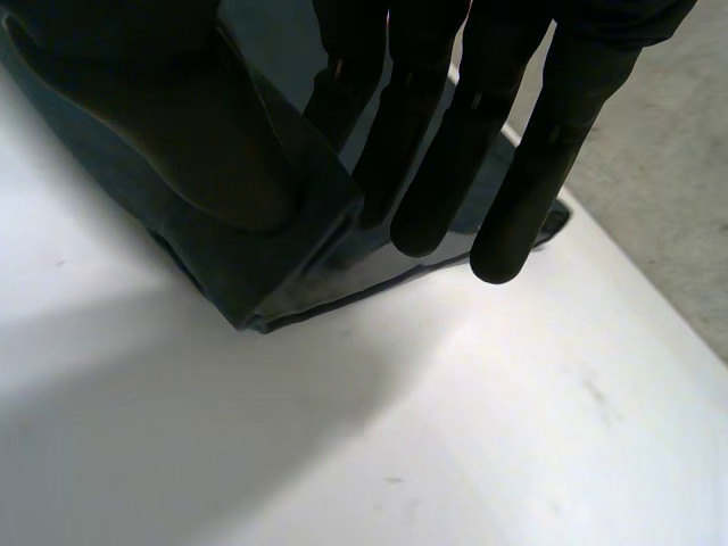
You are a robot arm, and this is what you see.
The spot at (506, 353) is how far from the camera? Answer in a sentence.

It's about 26.2 cm away.

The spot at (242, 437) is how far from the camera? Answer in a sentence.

It's about 14.1 cm away.

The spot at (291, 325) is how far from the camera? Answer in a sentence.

It's about 18.1 cm away.

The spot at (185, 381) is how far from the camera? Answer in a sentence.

It's about 14.2 cm away.

